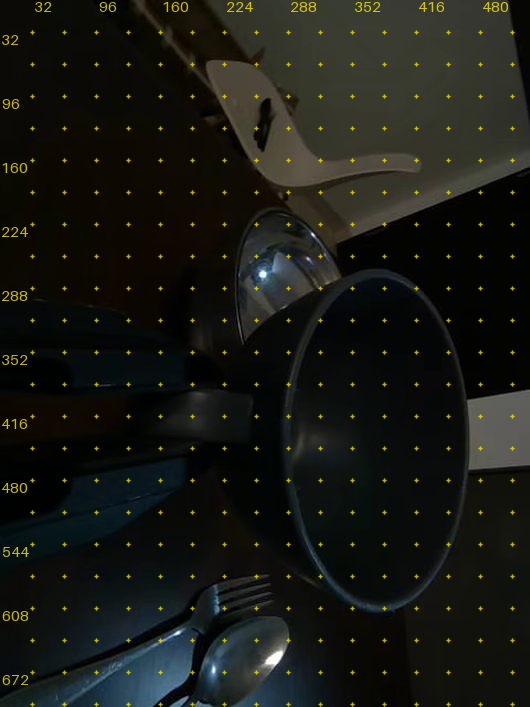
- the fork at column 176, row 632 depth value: 24 cm
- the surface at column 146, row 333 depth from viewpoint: 8 cm
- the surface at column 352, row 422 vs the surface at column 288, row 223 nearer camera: the surface at column 352, row 422
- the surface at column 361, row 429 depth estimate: 18 cm
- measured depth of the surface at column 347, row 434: 18 cm
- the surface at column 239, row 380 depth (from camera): 11 cm
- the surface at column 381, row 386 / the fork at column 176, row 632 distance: 18 cm
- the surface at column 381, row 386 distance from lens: 17 cm
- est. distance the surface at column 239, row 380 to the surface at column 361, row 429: 8 cm
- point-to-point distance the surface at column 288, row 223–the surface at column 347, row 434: 19 cm
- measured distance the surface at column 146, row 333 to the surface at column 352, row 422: 11 cm
